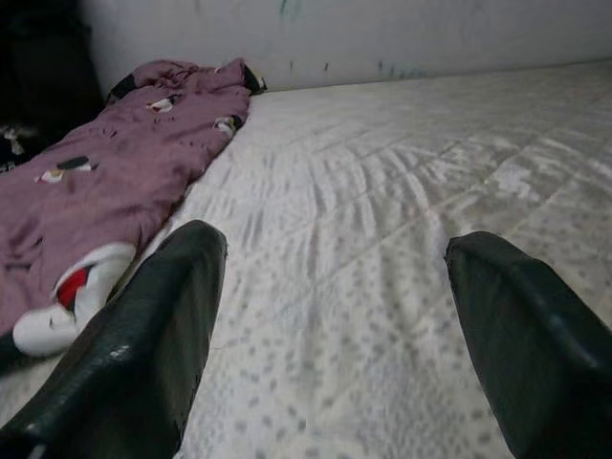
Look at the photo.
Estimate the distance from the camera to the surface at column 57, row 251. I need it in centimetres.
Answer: Close to 40.2 cm.
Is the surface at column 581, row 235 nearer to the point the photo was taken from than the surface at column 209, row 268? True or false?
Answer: False
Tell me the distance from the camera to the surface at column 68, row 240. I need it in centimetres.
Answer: Depth: 42.0 cm.
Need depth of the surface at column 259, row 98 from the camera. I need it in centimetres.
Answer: I'd estimate 126.5 cm.
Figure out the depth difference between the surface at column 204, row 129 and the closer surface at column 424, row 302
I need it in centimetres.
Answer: Roughly 51.3 cm.
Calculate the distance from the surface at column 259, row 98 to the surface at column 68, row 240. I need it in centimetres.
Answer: The distance is about 95.3 cm.
